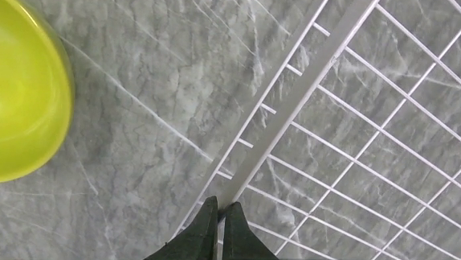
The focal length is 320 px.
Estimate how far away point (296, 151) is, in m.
0.26
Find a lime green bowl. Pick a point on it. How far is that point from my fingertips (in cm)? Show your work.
Where the fingertips would meet: pixel (222, 205), depth ≈ 14.9 cm
Lime green bowl: pixel (22, 76), depth ≈ 20.2 cm
Ahead = object depth − fingertip depth = 20.2 − 14.9 = 5.3 cm
Right of the fingertips ≈ -13.2 cm
Down from the fingertips ≈ -7.7 cm
Straight-line distance = √(ahead² + right² + down²) = √(5.3² + (-13.2)² + (-7.7)²) = 16.2 cm
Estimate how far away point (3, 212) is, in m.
0.25
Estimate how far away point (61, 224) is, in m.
0.27
